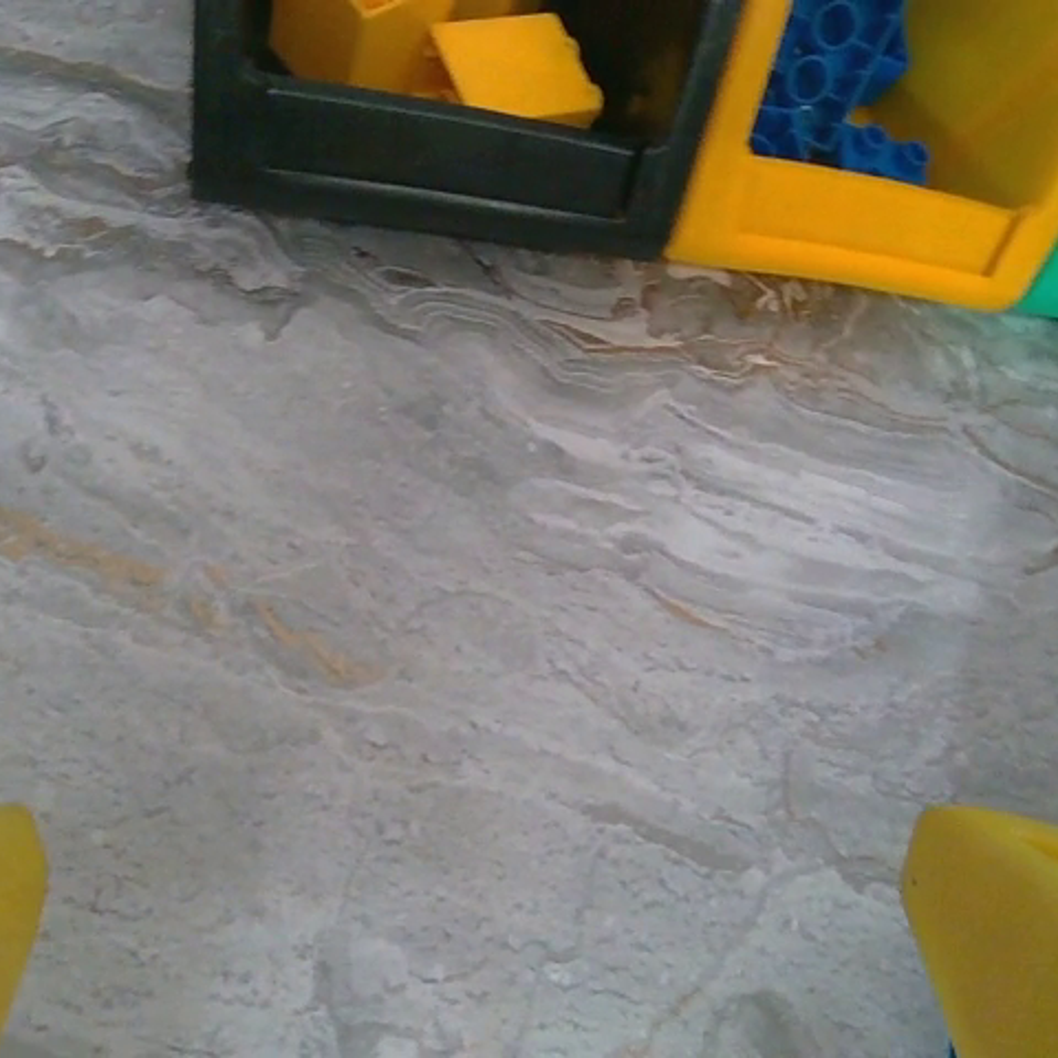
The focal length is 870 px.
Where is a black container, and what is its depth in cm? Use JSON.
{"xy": [285, 144], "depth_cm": 18.7}
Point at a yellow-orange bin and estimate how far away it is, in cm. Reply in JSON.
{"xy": [1015, 89], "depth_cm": 26.5}
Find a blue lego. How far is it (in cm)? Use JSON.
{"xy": [843, 56], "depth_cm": 27.3}
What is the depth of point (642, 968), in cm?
19.9
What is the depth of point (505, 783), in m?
0.203
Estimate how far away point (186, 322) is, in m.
0.213
